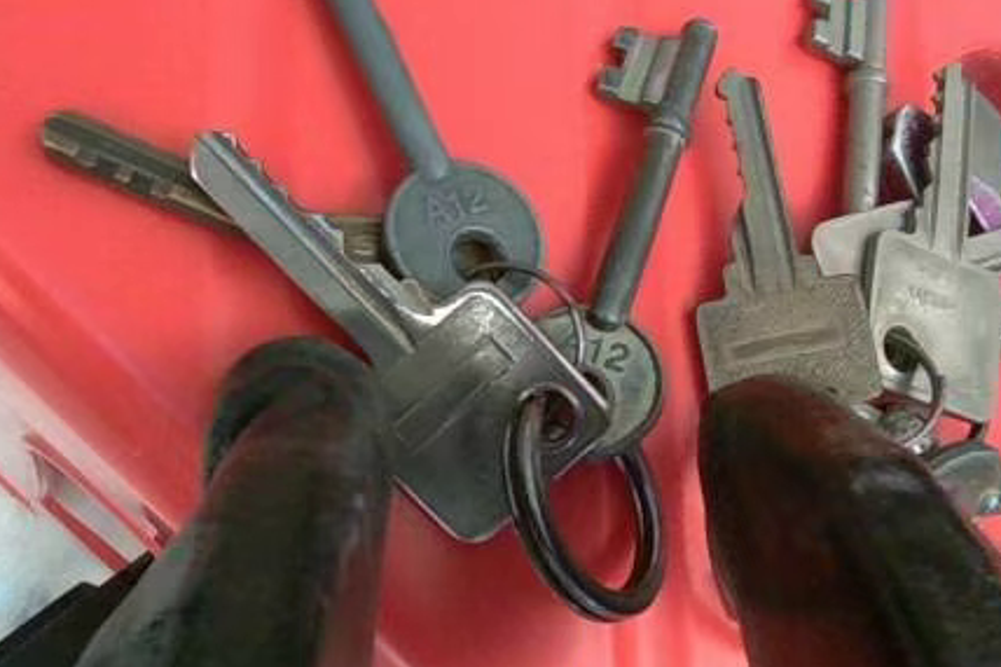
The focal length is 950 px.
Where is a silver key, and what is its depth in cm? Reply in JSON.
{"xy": [461, 359], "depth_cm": 10.7}
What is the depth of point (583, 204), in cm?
12.0
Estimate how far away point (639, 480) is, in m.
0.113
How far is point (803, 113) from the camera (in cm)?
13.3
